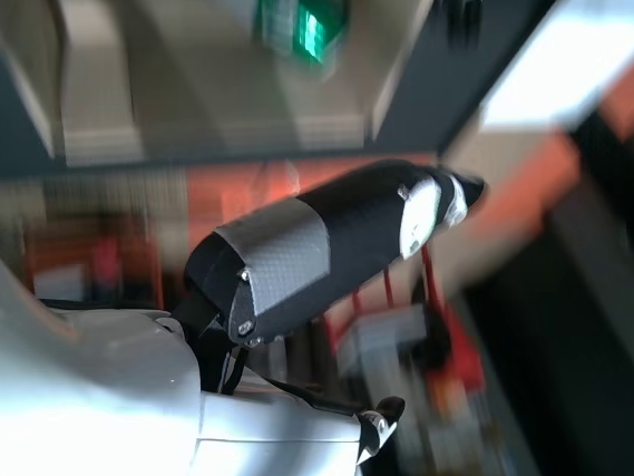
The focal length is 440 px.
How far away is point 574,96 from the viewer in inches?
18.63

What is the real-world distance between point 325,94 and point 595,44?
0.976 ft

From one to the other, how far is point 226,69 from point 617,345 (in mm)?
2595

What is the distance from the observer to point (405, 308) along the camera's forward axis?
1.824 meters

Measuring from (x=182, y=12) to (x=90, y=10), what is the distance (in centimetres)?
5.4

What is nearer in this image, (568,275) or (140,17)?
(140,17)

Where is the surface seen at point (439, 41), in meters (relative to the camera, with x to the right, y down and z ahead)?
(0.100, -0.161, 0.363)

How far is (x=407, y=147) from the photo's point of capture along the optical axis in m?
0.486

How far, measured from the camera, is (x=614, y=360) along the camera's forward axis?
2249mm

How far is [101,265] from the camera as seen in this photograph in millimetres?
1548

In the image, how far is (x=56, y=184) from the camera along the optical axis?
40.7cm

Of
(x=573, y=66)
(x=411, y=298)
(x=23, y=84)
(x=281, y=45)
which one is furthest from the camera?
(x=411, y=298)

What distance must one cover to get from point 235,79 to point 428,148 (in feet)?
0.941

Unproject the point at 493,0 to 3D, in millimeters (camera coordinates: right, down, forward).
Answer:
(134, -181, 339)

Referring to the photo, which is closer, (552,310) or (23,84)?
(23,84)

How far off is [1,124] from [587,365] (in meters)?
2.796

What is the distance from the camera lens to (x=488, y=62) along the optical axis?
0.400 m

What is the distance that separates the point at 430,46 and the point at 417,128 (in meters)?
0.104

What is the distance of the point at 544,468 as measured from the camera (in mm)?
2751

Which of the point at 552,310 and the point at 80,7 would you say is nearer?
the point at 80,7

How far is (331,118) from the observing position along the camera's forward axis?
0.895ft

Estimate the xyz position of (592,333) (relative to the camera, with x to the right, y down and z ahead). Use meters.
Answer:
(1.468, 0.512, 2.333)

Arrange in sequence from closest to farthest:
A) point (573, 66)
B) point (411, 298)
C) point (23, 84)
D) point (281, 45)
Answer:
1. point (23, 84)
2. point (281, 45)
3. point (573, 66)
4. point (411, 298)
